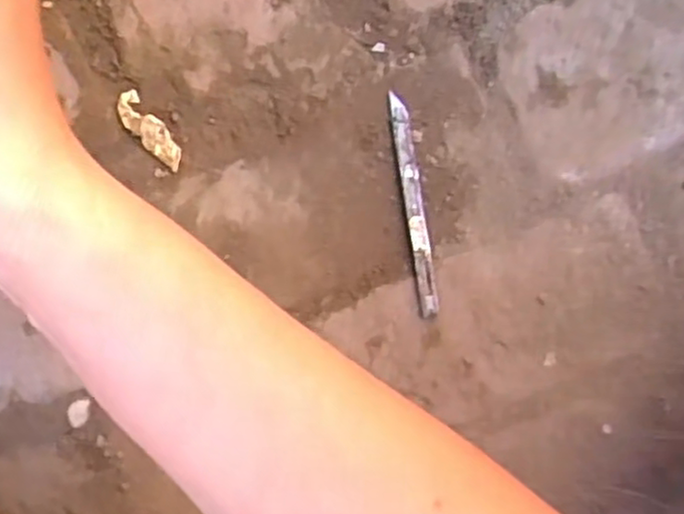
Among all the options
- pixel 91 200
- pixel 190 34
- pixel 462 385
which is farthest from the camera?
pixel 462 385

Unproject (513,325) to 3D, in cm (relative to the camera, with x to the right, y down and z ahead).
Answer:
(11.1, 4.5, 46.8)

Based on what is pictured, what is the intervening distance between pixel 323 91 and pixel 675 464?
13.28 inches

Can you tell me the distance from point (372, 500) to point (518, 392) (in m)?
0.316

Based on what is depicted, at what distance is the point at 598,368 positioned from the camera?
47.5 cm

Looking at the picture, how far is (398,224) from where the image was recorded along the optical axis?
460 mm

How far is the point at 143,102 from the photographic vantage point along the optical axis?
0.444 m

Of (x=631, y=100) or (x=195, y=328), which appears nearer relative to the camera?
(x=195, y=328)

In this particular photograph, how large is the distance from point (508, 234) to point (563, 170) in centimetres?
5.2

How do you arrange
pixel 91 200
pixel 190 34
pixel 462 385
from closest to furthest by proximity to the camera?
pixel 91 200, pixel 190 34, pixel 462 385

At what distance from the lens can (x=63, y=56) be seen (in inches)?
17.29

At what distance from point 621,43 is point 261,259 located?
25.8 cm

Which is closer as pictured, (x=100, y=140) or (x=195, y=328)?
(x=195, y=328)

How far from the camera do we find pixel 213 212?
459mm

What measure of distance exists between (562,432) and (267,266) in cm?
22.5

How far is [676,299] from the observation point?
47.1 cm

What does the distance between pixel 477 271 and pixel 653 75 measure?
16.0 cm

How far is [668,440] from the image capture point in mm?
483

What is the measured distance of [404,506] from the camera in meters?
0.180

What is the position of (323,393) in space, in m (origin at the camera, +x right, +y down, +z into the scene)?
(-0.005, 0.035, 0.183)

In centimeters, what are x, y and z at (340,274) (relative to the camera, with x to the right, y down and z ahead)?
(-0.1, 1.1, 46.7)

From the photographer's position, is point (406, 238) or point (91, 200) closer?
point (91, 200)

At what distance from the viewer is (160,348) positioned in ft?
0.563
